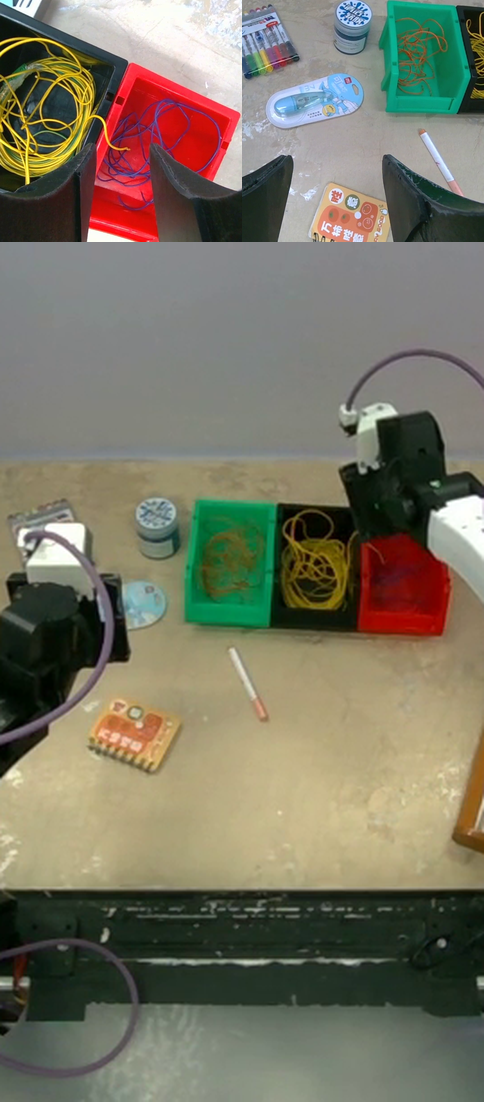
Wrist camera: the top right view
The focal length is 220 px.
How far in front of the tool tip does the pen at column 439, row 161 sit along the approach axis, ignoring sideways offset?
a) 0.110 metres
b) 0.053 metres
a
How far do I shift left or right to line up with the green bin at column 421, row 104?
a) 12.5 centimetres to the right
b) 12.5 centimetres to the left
a
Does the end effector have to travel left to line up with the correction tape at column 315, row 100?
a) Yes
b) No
a
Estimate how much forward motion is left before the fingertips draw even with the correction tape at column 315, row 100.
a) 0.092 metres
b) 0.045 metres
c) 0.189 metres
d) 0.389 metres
c
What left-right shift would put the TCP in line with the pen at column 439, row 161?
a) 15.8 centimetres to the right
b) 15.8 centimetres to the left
a
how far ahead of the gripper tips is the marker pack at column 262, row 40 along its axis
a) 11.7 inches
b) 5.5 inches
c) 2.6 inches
a
